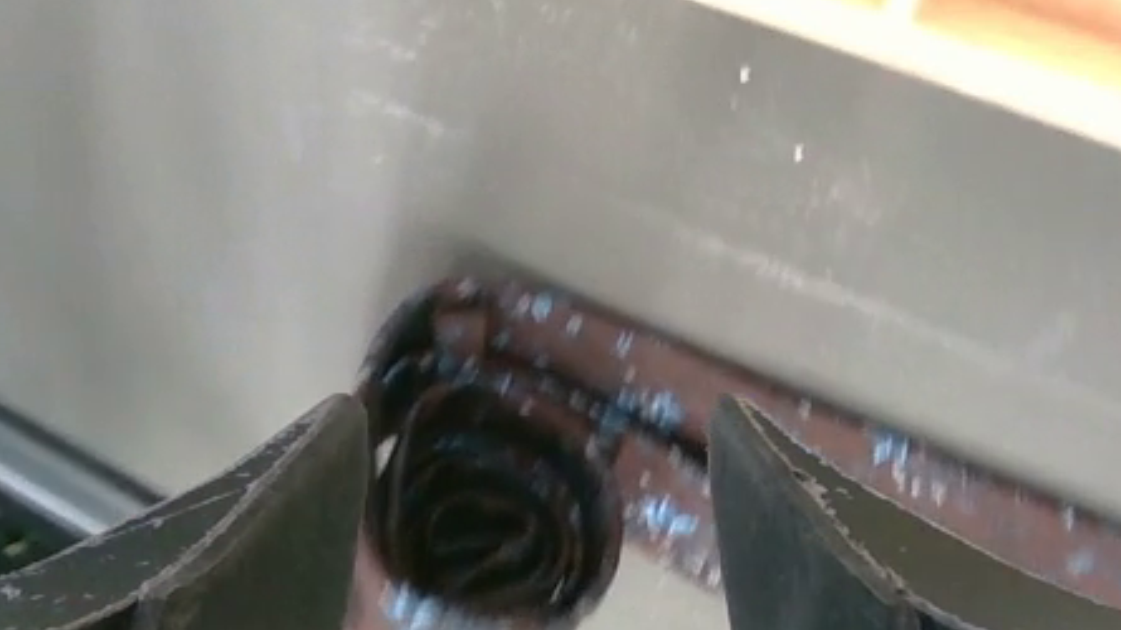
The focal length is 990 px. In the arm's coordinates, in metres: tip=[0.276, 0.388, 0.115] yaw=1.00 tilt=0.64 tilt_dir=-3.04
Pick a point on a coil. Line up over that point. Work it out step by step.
Coil: at (487, 512)
Going straight down, the gripper lands at: (717, 219)
Gap right in the picture ≈ -0.047 m
Gap up in the picture ≈ -0.077 m
Picture right, in the arm's axes = (cos(yaw), sin(yaw)) = (cos(1.00), sin(1.00)) = (0.540, 0.841)
Picture up, in the arm's axes = (-sin(yaw), cos(yaw)) = (-0.841, 0.540)
Move = gap right · picture right + gap up · picture up = -0.047 · (0.540, 0.841) + (-0.077) · (-0.841, 0.540) = (0.039, -0.081) m
New position = tip + move = (0.276, 0.388) + (0.039, -0.081) = (0.315, 0.307) m
Distance to move = √(0.039² + (-0.081)²) = 0.090 m
Lined up before the move (within 0.02 m)? 0.090 ≥ 0.02, so no
